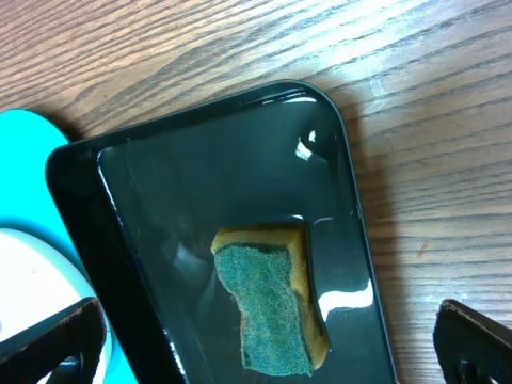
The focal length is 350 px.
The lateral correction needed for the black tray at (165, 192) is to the left.
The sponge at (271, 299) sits 10.9 cm from the gripper's fingertips.
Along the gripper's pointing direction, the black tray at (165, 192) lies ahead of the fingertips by 14.0 cm.
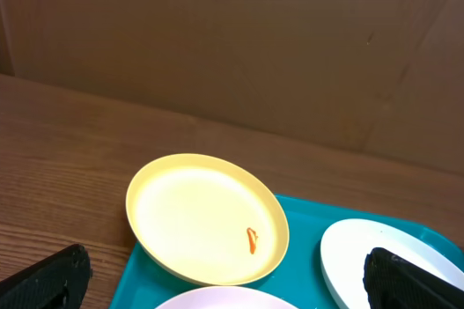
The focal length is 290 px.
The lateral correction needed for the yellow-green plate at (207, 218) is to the left.
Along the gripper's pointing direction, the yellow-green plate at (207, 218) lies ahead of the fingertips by 19.9 cm.
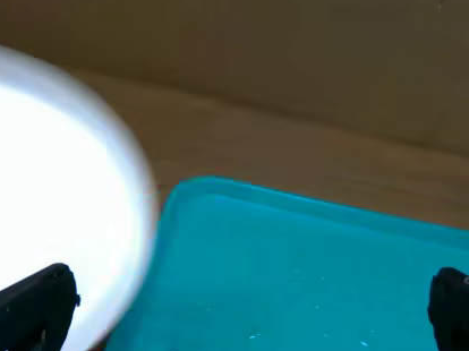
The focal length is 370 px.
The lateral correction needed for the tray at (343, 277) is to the right.
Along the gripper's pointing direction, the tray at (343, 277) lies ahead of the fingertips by 17.7 cm.
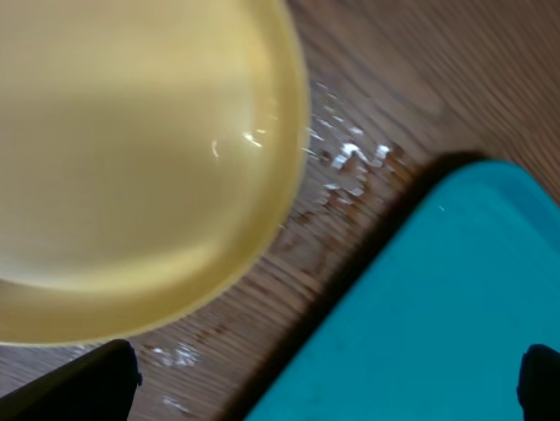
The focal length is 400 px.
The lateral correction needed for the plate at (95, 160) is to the left.
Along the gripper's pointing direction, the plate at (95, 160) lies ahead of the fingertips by 9.7 cm.
